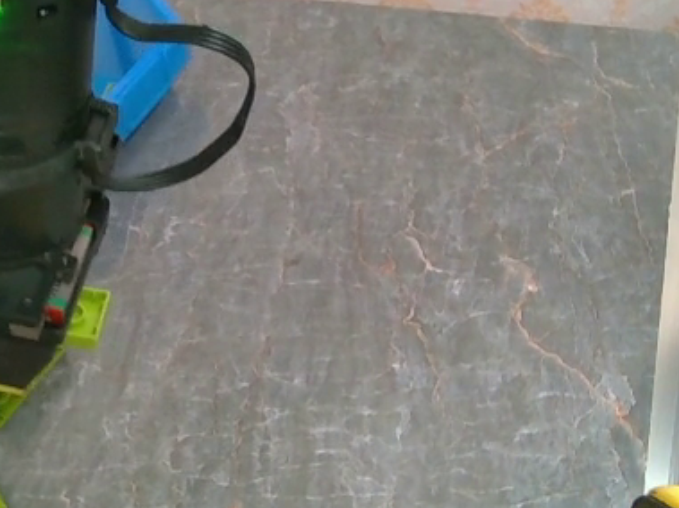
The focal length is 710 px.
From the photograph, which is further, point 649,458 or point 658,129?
point 658,129

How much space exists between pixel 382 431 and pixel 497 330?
0.099 metres

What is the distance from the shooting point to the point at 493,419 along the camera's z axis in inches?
15.63

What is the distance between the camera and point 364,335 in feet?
1.444

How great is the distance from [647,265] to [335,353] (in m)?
0.209

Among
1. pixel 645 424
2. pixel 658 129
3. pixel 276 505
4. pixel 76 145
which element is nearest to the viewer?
pixel 76 145

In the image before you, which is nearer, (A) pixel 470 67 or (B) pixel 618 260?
(B) pixel 618 260

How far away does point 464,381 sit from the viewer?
16.30 inches

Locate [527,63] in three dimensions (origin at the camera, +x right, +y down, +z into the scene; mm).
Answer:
(164, -168, 636)

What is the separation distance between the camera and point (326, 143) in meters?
0.575

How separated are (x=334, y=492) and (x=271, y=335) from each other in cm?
11.2

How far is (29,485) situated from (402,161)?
1.135 feet

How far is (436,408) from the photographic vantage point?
1.321 ft

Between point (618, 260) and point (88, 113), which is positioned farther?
point (618, 260)

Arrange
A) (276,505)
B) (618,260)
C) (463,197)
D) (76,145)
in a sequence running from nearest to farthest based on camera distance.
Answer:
1. (76,145)
2. (276,505)
3. (618,260)
4. (463,197)

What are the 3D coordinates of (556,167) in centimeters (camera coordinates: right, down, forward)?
(16.0, -6.4, 53.8)

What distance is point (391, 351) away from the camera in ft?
1.416

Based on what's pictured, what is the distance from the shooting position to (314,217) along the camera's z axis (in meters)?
0.517

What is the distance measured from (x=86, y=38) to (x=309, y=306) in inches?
11.32

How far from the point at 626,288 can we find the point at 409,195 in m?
0.159

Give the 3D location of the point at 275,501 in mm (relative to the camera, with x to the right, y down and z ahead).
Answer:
(-34, 131, 369)

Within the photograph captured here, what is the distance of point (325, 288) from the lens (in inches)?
18.46

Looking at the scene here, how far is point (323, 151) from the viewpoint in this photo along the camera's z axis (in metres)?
0.568
